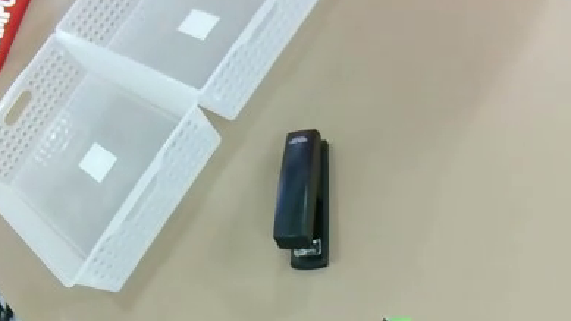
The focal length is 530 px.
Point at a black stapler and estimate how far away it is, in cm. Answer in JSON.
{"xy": [301, 224], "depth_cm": 40.9}
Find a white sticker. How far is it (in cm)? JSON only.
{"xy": [200, 24], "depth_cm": 63.2}
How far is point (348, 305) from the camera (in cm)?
42.2
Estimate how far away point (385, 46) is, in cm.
50.2
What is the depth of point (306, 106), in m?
0.518
